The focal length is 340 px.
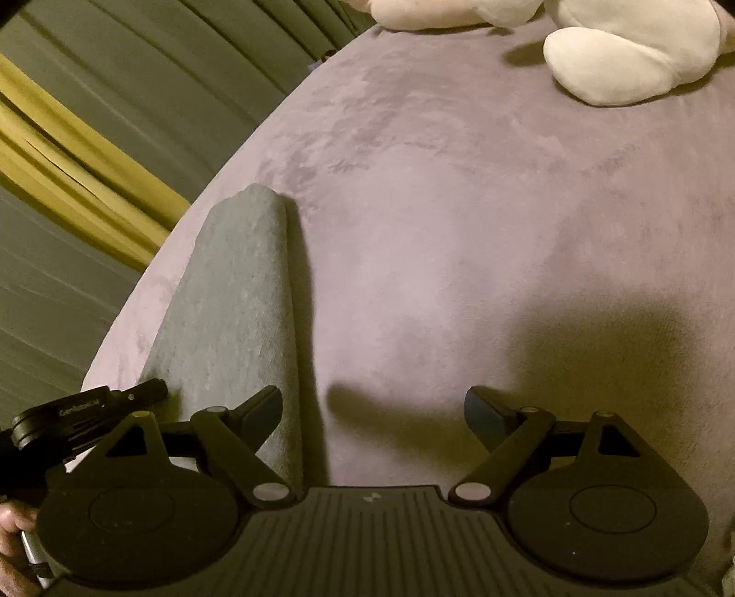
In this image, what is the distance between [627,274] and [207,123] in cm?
121.0

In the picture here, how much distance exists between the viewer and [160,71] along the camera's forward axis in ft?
2.319

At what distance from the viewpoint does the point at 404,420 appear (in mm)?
162

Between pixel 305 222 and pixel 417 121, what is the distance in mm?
126

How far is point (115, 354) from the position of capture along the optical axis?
15.67 inches

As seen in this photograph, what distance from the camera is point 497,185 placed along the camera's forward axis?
0.185 meters

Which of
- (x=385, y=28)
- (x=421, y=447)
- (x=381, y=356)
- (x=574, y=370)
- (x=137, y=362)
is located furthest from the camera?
(x=385, y=28)

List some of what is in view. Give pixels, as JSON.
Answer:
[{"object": "folded grey pant leg", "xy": [239, 294]}, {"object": "white plush", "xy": [630, 51]}]

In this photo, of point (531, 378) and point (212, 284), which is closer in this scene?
point (531, 378)

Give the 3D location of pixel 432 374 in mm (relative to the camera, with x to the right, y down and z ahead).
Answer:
(28, 30, 164)

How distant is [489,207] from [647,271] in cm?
9.6

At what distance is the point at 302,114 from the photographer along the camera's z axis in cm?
37.4

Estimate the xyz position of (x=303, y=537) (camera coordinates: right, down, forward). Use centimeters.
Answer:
(-1.1, 3.6, 4.5)

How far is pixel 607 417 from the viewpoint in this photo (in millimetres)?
76

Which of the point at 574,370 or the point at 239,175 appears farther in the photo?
the point at 239,175

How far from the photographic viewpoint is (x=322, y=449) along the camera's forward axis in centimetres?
17.8

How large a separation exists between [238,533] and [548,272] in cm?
16.3

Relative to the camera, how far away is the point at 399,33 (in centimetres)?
35.7
